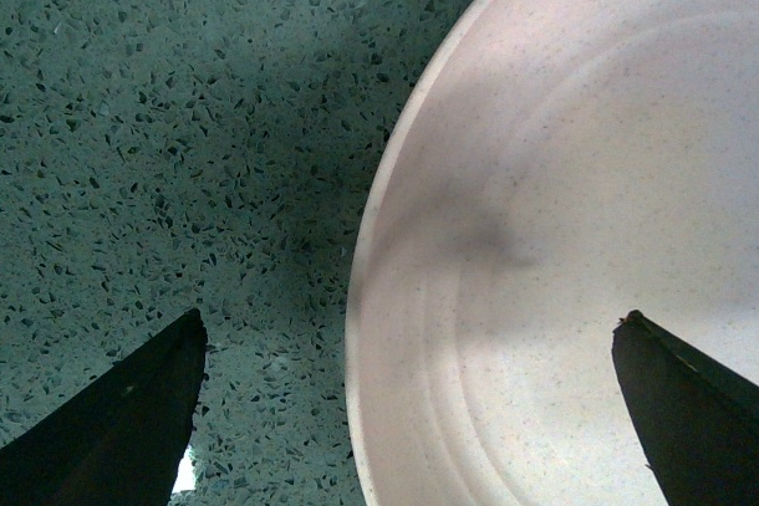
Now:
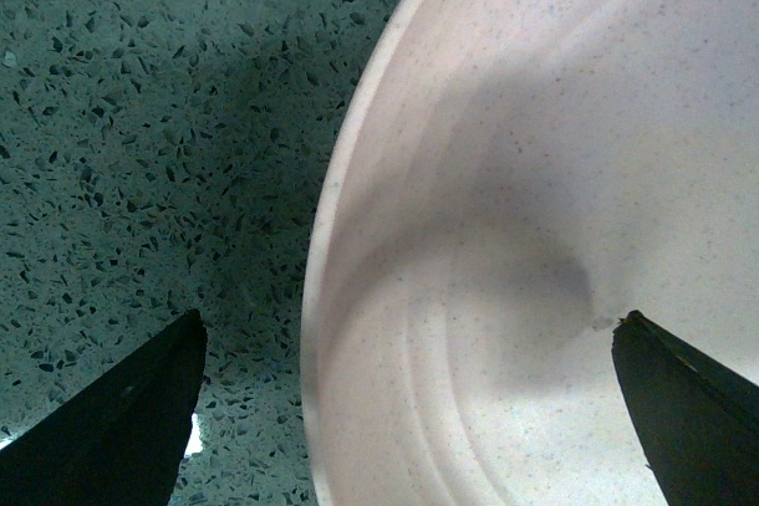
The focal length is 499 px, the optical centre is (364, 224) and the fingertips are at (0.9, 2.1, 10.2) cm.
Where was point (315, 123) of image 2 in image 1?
[347, 161]
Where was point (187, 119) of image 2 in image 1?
[243, 157]
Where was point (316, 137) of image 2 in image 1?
[348, 172]
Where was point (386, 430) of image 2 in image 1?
[406, 418]
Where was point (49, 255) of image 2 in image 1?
[126, 268]
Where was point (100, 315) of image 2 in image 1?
[165, 319]
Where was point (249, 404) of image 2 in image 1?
[288, 398]
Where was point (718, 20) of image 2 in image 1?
[671, 80]
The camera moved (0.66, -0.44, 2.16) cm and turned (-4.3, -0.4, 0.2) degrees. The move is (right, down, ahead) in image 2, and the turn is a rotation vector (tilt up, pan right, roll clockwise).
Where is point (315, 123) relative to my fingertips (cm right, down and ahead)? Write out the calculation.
In image 1: (347, 161)
Lens distortion: small
Without the rotation = (347, 161) rotated by (4.3, 0.4, -0.2) degrees = (350, 123)
Shift in x = 350 - 315 = 35 px
Pixels from centre = 350 - 364 = -14 px
Depth = (focal length · move right - pixels from centre · move ahead) / shift = (499 · 0.66 - (-14) · 2.16) / 35 = (329.34 - (-30.24)) / 35 = 359.58 / 35 = 10.3 cm
Right of the camera = (x - centre x) · depth / focal length = (315 - 364) · 10.3 / 499 = -1.0 cm
Down from the camera = (y - centre y) · depth / focal length = (123 - 224) · 10.3 / 499 = -2.1 cm
From the fingertips = (right, down, depth) - fingertips = (-1.0, -2.1, 10.3) - (0.9, 2.1, 10.2) = (-1.9, -4.2, 0.1) cm
Between the fingers? no
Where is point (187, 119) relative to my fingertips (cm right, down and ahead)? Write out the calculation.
In image 1: (243, 157)
Lens distortion: small
Without the rotation = (243, 157) rotated by (4.3, 0.4, -0.2) degrees = (245, 119)
Shift in x = 245 - 187 = 58 px
Pixels from centre = 245 - 364 = -119 px
Depth = (focal length · move right - pixels from centre · move ahead) / shift = (499 · 0.66 - (-119) · 2.16) / 58 = (329.34 - (-257.04)) / 58 = 586.38 / 58 = 10.1 cm
Right of the camera = (x - centre x) · depth / focal length = (187 - 364) · 10.1 / 499 = -3.6 cm
Down from the camera = (y - centre y) · depth / focal length = (119 - 224) · 10.1 / 499 = -2.1 cm
From the fingertips = (right, down, depth) - fingertips = (-3.6, -2.1, 10.1) - (0.9, 2.1, 10.2) = (-4.5, -4.2, -0.1) cm
Between the fingers? no
